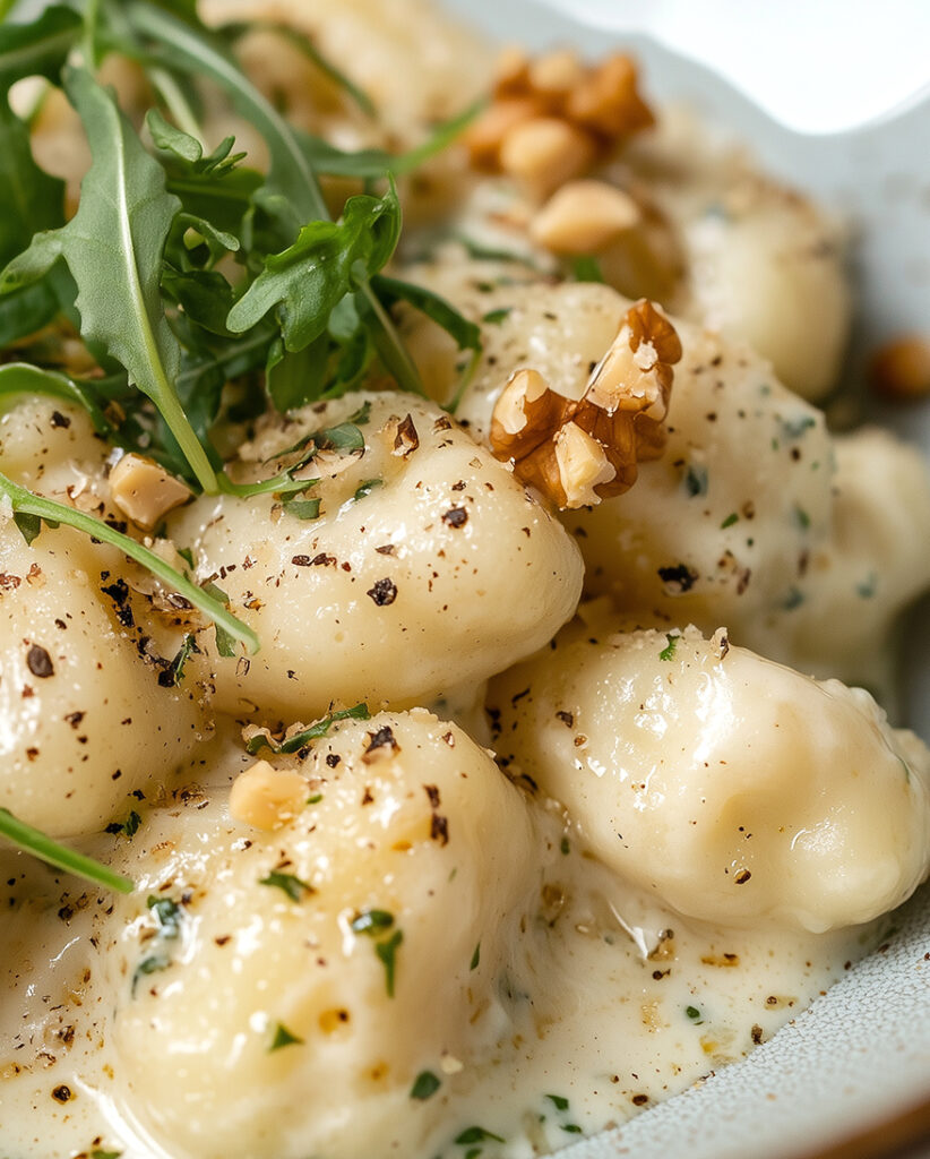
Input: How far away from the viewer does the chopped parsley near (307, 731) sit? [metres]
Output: 0.146m
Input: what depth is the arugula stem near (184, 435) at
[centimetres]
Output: 14.8cm
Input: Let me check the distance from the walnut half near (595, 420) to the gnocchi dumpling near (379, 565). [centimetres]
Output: 2.2cm
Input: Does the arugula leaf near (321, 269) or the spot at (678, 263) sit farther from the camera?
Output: The spot at (678, 263)
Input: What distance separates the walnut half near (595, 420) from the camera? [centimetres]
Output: 15.1cm
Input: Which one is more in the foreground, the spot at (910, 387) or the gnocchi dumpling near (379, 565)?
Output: The gnocchi dumpling near (379, 565)
